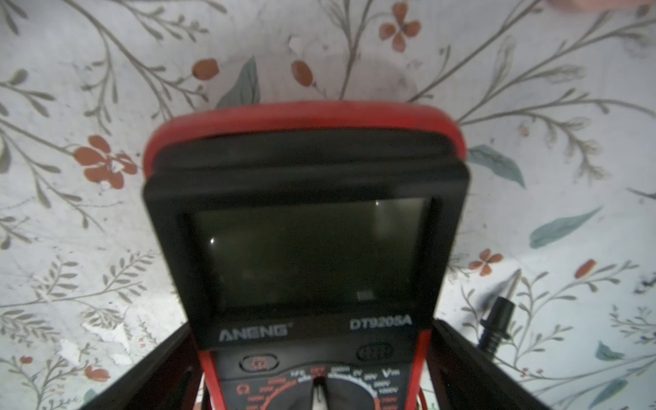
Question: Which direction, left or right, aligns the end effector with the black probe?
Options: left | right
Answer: right

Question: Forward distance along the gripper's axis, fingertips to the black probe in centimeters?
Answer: 1.6cm.

